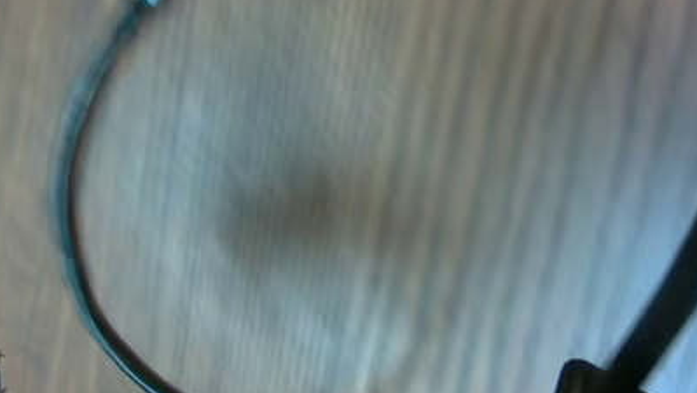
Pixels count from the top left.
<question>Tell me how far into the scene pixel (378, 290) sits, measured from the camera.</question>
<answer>The range from the camera to pixel (378, 290) is 7.1 inches.</answer>
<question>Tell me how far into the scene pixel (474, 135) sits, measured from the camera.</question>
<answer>The range from the camera to pixel (474, 135) is 6.8 inches.</answer>
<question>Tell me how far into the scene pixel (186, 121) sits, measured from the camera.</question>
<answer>The range from the camera to pixel (186, 121) is 6.9 inches.</answer>
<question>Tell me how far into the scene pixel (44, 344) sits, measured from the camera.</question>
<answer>The range from the camera to pixel (44, 344) is 7.5 inches.</answer>
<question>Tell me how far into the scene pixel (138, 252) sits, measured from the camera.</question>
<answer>The range from the camera to pixel (138, 252) is 7.2 inches.</answer>
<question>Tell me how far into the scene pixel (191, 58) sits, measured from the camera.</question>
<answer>The range from the camera to pixel (191, 58) is 6.8 inches.</answer>
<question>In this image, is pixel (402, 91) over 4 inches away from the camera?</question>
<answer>yes</answer>
